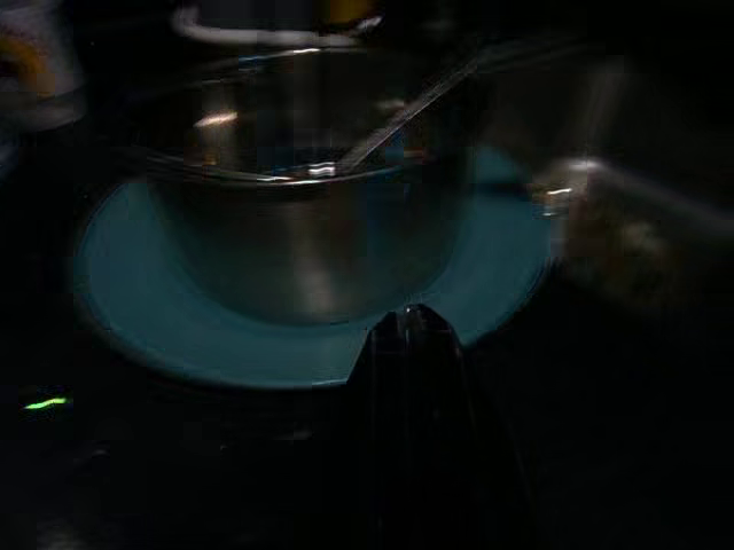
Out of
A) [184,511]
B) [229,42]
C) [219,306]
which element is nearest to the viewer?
[184,511]

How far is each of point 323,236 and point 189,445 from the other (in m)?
0.084

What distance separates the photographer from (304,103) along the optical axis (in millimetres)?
244

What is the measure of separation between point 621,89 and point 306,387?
0.609 meters

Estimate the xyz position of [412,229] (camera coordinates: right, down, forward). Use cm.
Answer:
(1.6, -1.7, 18.3)

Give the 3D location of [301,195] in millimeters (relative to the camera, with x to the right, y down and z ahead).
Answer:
(-23, -25, 153)

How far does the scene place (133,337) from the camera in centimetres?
18.6

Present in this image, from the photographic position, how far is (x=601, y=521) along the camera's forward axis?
0.135 meters

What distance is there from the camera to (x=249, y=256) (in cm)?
17.4

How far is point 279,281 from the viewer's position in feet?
0.586

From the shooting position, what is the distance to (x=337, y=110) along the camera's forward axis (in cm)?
24.3

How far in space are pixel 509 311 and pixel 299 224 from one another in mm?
95

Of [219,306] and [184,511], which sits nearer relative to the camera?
[184,511]

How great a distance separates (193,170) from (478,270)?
5.12 inches

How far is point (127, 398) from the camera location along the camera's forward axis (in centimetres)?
17.0

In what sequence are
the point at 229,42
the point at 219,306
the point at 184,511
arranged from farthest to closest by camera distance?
1. the point at 229,42
2. the point at 219,306
3. the point at 184,511

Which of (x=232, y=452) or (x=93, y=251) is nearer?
(x=232, y=452)

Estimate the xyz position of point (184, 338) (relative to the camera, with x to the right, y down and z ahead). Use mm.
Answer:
(-75, 27, 186)

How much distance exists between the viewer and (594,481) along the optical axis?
0.145 m

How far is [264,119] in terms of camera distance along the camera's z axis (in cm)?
23.9

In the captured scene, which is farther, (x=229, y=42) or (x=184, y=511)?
(x=229, y=42)

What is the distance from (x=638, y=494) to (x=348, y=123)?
201 mm

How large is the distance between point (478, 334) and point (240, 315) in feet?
0.325
